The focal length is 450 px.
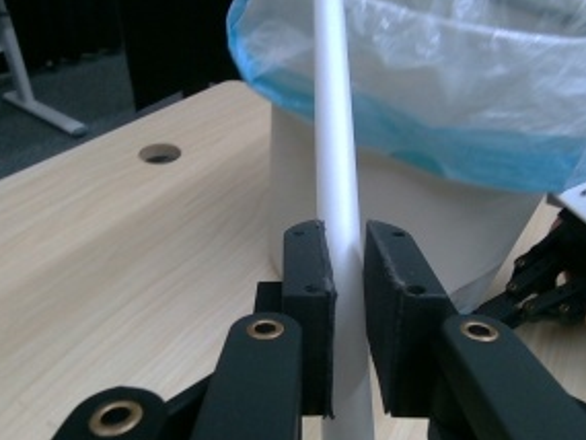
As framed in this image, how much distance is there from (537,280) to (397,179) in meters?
0.17

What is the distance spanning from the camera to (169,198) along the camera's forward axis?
1.546 ft

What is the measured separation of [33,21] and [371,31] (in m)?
2.40

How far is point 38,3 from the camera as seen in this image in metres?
2.06

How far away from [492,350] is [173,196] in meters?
0.44

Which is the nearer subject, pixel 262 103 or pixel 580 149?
pixel 580 149

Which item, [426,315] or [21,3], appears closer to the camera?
[426,315]

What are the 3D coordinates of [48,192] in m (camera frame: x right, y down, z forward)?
(-0.250, -0.028, 0.462)

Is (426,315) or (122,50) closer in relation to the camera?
(426,315)

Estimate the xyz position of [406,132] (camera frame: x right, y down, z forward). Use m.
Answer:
(0.053, -0.041, 0.207)

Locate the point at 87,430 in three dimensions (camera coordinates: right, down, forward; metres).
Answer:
(-0.025, 0.025, 0.053)

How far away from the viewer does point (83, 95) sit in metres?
2.06

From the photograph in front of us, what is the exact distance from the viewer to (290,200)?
0.32 metres

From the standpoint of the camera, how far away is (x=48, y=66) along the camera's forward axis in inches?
88.08

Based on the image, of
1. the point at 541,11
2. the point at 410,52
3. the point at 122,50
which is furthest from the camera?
the point at 122,50

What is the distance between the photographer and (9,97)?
1.93m

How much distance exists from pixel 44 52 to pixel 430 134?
2.48 m

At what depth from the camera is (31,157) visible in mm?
1644

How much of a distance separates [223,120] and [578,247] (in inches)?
17.96

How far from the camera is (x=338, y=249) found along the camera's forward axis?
4.02 inches

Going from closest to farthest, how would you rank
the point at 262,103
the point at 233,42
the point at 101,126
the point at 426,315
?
the point at 426,315 → the point at 233,42 → the point at 262,103 → the point at 101,126

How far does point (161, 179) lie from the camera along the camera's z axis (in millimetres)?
496

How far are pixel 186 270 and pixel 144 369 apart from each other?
0.10 meters
